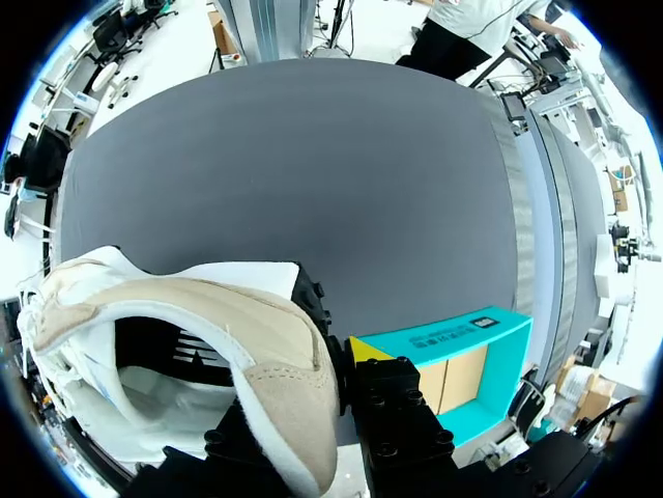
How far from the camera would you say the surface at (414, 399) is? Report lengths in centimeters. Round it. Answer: 6 cm from the camera.
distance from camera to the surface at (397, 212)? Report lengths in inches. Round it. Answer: The depth is 16 in.
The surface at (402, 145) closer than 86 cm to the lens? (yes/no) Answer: Yes
